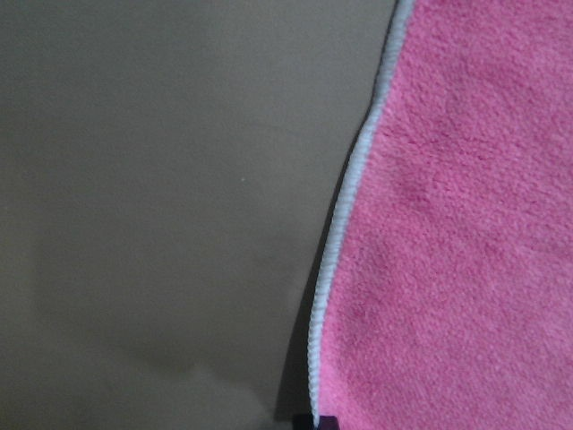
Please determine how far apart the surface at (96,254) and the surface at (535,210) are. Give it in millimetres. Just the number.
172
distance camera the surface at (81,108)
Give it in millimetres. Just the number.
157
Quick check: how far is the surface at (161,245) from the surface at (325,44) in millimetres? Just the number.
99
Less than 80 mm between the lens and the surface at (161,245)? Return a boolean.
False
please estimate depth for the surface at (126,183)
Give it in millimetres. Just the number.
160
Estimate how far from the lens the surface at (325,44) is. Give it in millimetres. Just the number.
158
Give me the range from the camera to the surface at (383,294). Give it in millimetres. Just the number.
163
